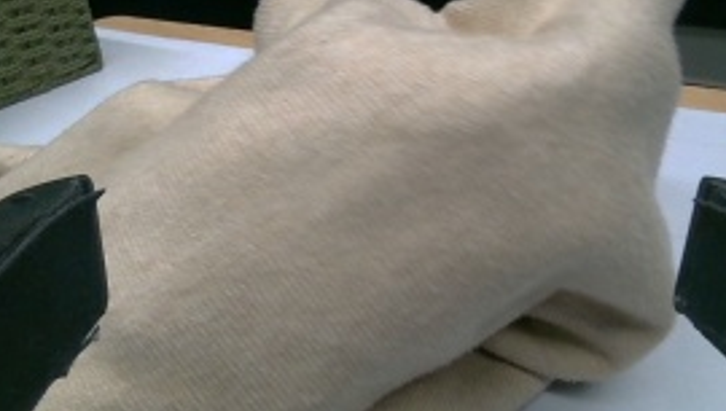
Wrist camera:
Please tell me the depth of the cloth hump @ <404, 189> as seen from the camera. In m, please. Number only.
0.144
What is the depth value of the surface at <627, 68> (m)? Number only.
0.148
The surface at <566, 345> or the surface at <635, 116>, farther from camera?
surface at <566, 345>
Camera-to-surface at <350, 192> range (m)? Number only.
0.143
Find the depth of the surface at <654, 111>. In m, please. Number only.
0.156
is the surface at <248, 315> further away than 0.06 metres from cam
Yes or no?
Yes
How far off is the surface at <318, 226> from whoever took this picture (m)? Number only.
0.143
